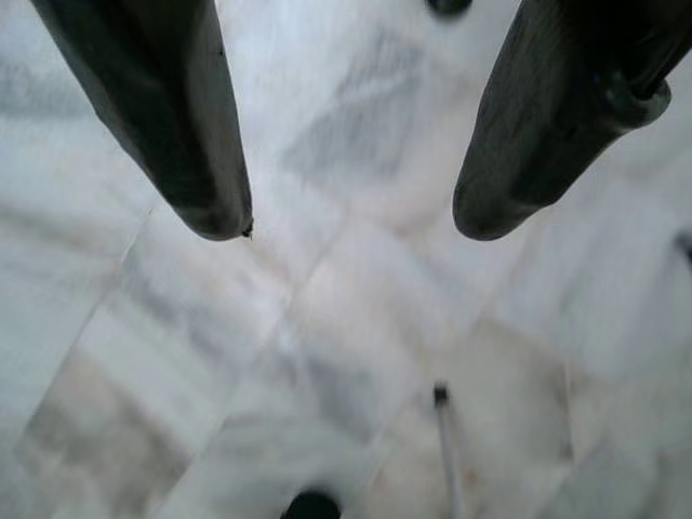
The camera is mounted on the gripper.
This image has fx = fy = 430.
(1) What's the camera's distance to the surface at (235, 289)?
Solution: Roughly 70.9 cm.
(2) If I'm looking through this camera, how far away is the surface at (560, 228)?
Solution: Roughly 63.7 cm.
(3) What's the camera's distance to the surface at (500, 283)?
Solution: Roughly 66.9 cm.
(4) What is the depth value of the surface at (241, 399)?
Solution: Roughly 77.7 cm.
